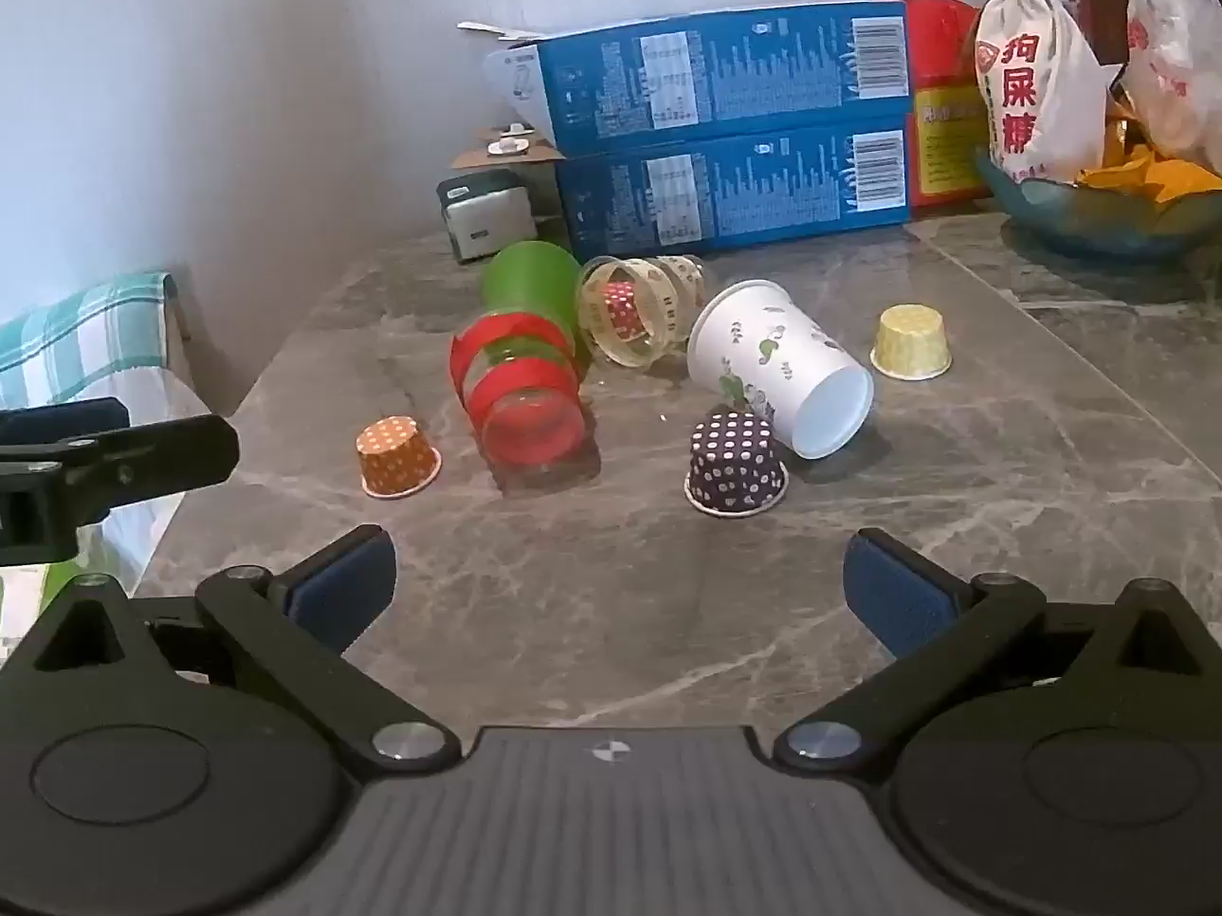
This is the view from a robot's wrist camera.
> quick check: the white paper cup located at x=753, y=346 or the green cup located at x=532, y=278 closer to cam?
white paper cup
> How wide is the white paper cup located at x=753, y=346 where the fingers would close on it (centimeters)? Just the number.
5.2
> Length of the white paper cup located at x=753, y=346 (centimeters)? Just the number.
9.9
